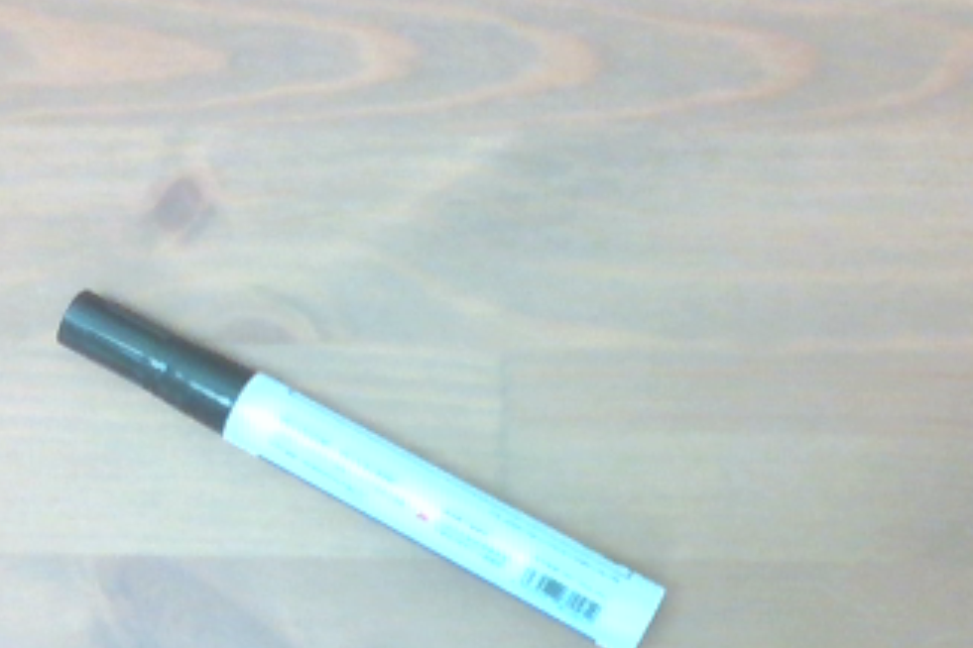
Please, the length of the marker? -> 13.1 centimeters.
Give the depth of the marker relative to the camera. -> 35.4 centimeters.
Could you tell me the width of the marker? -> 1.5 centimeters.
